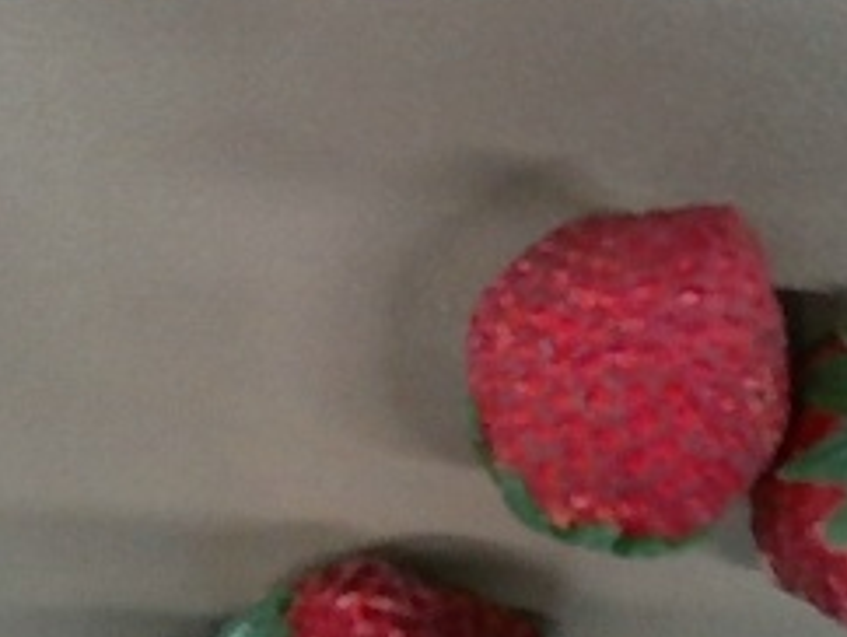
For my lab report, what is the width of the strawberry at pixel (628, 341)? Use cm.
3 centimetres

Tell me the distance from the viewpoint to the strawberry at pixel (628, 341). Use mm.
120 millimetres

